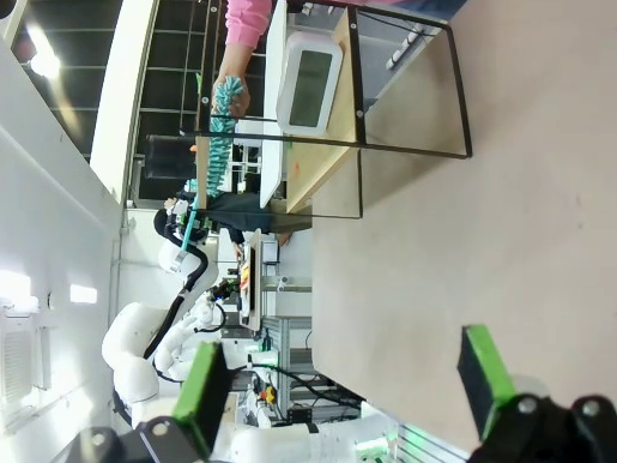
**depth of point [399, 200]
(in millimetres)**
The depth is 732 millimetres.

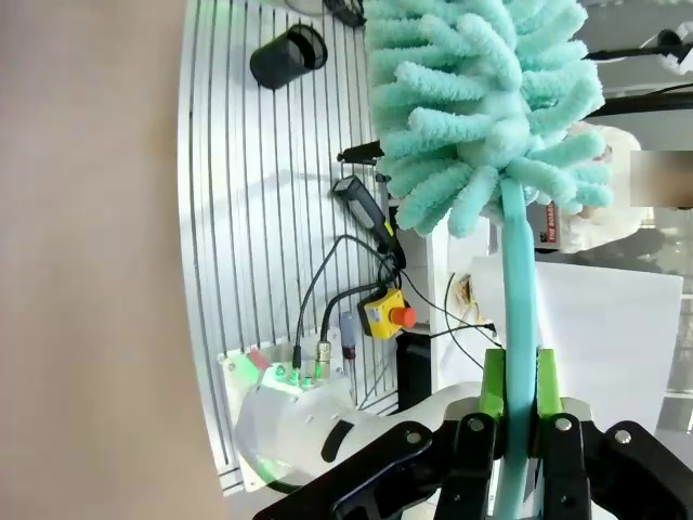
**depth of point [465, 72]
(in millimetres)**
The depth is 118 millimetres.

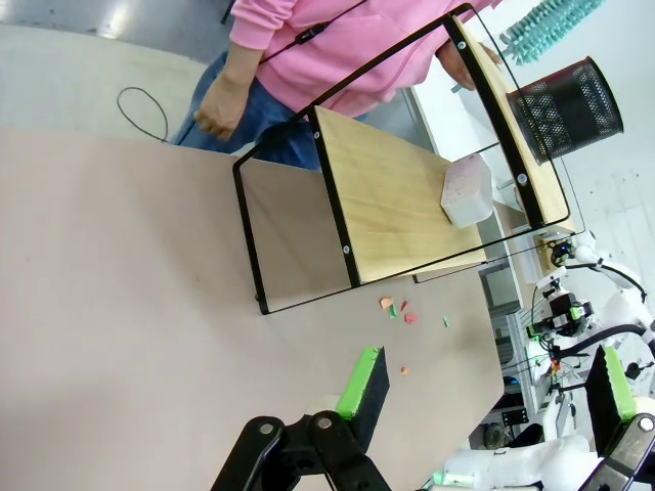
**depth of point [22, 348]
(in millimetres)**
The depth is 238 millimetres.

